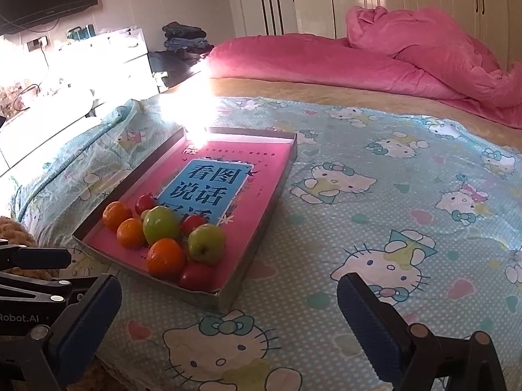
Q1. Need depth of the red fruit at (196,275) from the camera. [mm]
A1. Roughly 237 millimeters.

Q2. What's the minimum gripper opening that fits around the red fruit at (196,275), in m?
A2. Somewhere near 0.029 meters.

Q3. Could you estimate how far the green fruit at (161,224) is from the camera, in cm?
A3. About 27.3 centimeters from the camera.

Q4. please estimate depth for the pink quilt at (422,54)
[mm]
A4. I'd say 567 millimeters.

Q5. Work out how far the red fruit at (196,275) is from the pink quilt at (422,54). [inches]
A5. Best guess: 35.2 inches.

